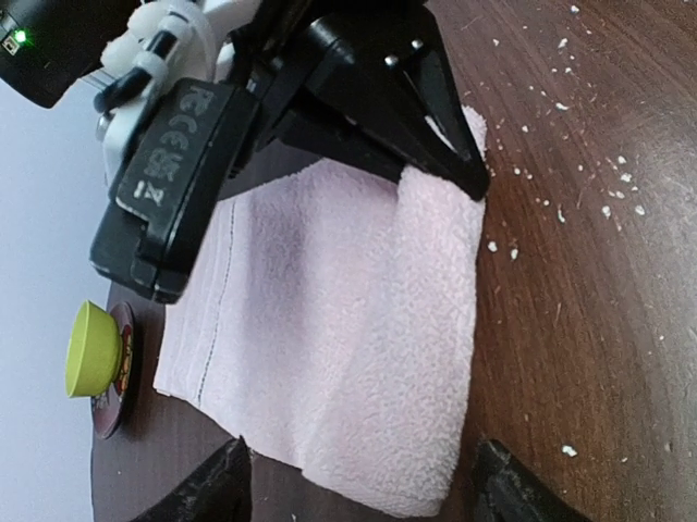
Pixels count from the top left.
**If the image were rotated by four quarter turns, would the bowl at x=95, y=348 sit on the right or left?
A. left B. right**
A

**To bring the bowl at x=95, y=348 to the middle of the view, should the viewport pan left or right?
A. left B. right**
A

